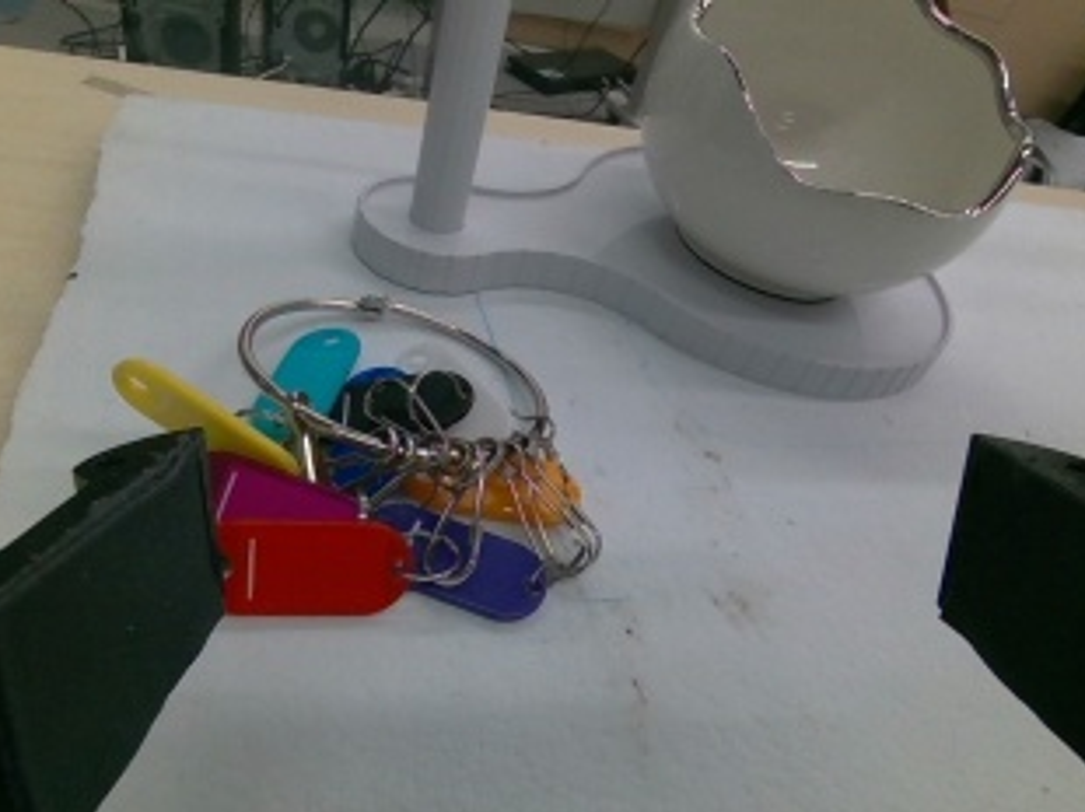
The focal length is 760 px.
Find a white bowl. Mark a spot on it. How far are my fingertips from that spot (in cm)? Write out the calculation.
Where the fingertips would meet: pixel (569, 470), depth ~ 11.4 cm
White bowl: pixel (834, 138), depth ~ 32.9 cm
Forward = object depth - fingertip depth = 32.9 - 11.4 = 21.5 cm
Right of the fingertips ~ 13.4 cm
Down from the fingertips ~ -13.0 cm
Distance = sqrt(forward**2 + right**2 + down**2) = sqrt(21.5**2 + 13.4**2 + (-13.0)**2) = 28.5 cm
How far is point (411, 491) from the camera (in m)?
0.191
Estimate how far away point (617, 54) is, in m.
2.361
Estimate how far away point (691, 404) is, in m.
0.258
